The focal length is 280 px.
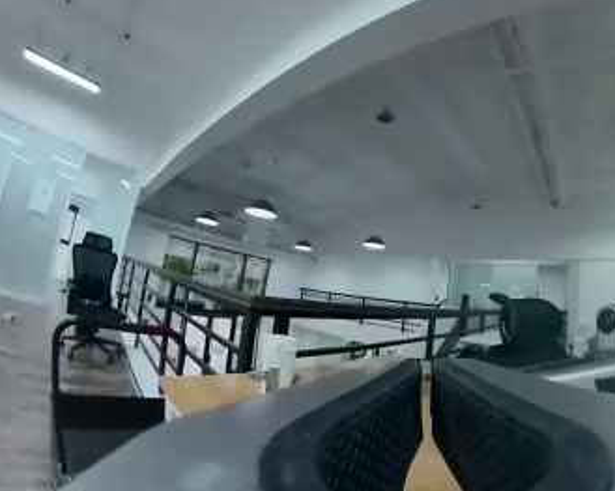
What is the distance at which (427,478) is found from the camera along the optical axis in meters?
0.404

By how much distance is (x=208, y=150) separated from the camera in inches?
112.07

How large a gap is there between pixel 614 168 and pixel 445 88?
3134 mm

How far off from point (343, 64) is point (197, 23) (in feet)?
8.705

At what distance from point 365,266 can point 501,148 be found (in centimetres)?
365.3

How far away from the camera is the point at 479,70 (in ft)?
7.162

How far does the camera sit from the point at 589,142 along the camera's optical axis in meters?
2.314

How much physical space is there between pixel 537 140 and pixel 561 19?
74.48 inches

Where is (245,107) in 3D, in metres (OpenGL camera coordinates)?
(-0.472, 0.936, -1.936)

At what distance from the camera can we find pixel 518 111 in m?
2.422

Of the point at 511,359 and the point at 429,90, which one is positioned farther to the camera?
the point at 429,90

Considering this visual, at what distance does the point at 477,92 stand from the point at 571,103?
1140 mm

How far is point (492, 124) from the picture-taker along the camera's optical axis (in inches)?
111.68

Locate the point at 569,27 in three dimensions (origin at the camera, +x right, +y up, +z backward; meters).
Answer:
(2.015, 1.909, -1.265)

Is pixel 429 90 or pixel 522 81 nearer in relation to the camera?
pixel 522 81

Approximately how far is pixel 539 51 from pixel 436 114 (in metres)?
1.518

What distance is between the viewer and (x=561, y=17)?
4.056 ft

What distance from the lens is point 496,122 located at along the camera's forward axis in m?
2.777

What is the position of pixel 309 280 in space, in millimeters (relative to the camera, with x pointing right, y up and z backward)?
(28, -794, -6541)

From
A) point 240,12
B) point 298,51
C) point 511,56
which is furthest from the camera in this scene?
point 240,12

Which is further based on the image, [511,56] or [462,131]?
[462,131]

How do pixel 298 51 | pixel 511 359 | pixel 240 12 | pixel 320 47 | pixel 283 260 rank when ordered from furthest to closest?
pixel 283 260, pixel 240 12, pixel 298 51, pixel 320 47, pixel 511 359

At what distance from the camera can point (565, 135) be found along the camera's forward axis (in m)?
2.425
